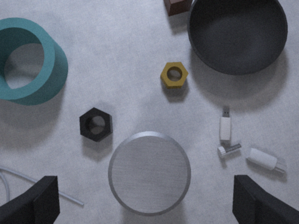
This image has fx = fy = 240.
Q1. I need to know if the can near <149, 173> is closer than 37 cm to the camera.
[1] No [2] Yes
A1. 2

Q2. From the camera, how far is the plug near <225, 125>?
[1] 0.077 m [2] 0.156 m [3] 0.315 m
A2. 3

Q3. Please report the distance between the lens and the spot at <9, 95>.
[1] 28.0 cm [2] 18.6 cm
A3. 1

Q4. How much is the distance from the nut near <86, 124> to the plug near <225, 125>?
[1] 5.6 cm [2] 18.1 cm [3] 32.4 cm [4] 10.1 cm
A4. 2

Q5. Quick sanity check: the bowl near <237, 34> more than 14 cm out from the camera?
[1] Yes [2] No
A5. 1

